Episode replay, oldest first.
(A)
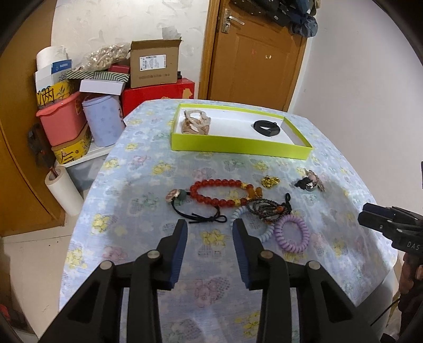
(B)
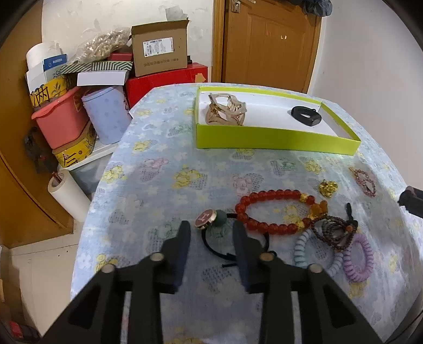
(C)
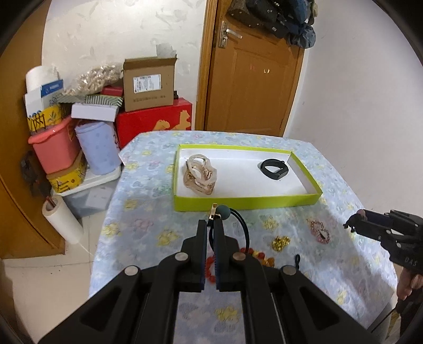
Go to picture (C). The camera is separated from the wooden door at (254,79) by 94 cm.
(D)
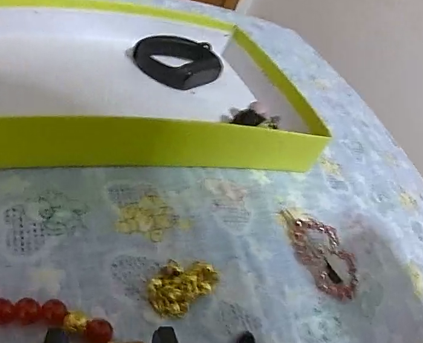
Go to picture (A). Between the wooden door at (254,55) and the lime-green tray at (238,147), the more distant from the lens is the wooden door.
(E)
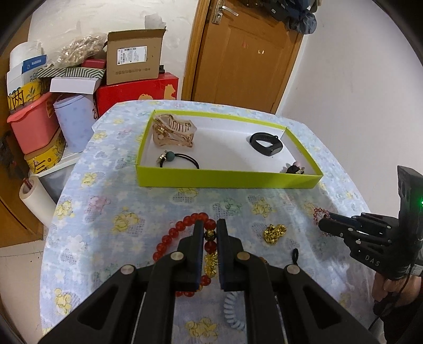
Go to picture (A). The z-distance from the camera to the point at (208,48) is 75 cm.
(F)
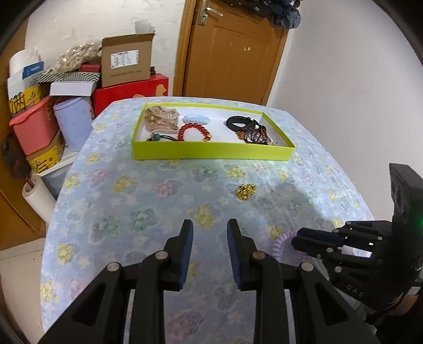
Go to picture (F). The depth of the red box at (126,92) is 62 cm.
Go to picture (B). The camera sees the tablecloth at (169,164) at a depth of 18 cm.
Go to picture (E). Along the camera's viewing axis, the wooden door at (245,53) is 78 cm out.
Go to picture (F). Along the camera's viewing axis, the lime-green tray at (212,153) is 24 cm out.
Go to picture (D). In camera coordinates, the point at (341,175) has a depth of 27 cm.
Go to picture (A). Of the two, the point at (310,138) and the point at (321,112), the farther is the point at (321,112).
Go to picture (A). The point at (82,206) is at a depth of 17 cm.
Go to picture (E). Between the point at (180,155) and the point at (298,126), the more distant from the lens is the point at (298,126).
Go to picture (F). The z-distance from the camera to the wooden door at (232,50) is 83 cm.
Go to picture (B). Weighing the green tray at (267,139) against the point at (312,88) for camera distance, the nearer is the green tray at (267,139).
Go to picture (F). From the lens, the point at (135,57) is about 53 cm away.
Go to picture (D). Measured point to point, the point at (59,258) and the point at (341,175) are 22 cm apart.
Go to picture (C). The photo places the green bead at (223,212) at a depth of 13 cm.
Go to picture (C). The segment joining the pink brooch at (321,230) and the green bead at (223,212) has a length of 23 cm.
